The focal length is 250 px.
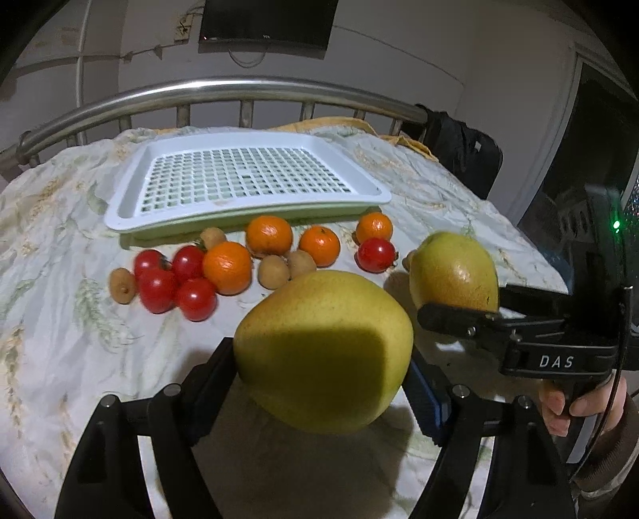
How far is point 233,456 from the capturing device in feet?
0.327

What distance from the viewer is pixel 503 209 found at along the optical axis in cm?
151.8

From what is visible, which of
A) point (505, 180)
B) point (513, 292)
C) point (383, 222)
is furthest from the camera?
point (505, 180)

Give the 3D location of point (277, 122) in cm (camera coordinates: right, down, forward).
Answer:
(-24.3, -98.0, 134.9)

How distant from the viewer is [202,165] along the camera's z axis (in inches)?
11.85

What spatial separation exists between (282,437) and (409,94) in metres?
2.116

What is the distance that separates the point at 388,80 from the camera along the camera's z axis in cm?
129.5

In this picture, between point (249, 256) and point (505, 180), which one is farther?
point (505, 180)

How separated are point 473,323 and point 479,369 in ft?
0.294

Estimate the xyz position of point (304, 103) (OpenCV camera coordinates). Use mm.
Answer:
(-26, -393, 461)

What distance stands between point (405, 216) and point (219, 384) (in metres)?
0.307

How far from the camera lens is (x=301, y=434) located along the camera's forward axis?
0.117m

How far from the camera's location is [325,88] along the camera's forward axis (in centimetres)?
43.8

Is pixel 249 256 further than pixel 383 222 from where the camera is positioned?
No

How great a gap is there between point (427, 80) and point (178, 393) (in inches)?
88.52

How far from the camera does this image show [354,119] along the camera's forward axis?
506mm

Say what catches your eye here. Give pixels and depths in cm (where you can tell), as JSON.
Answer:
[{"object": "cloth", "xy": [60, 339]}, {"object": "big yellow pear", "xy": [324, 351], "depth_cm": 8.0}, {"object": "white slotted tray", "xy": [248, 204], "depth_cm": 20.2}, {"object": "metal rail", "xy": [200, 93], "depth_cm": 34.7}]

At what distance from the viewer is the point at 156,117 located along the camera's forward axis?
1003mm
